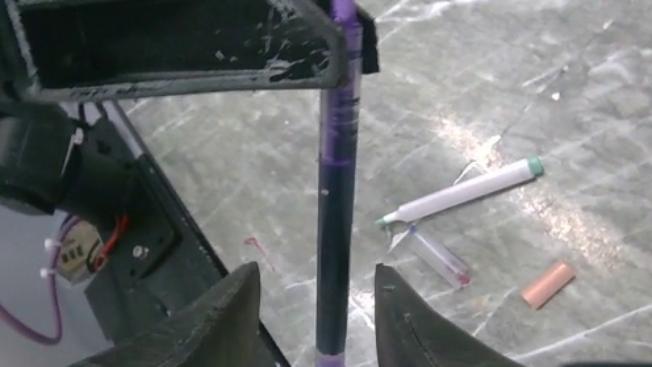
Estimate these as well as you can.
If a crop box centered on the purple pen near <339, 103> were slid until it was centered on the white pen near <523, 170>, would it slide left or right?
A. right
B. left
Answer: A.
If this photo were mirrored horizontally, on which side of the gripper would the white pen near <523, 170> appear, left or right?
A. right
B. left
Answer: B.
In a camera coordinate system whose z axis points into the scene, would the purple pen near <339, 103> sit at a lower z than the white pen near <523, 170>?
A. yes
B. no
Answer: A.
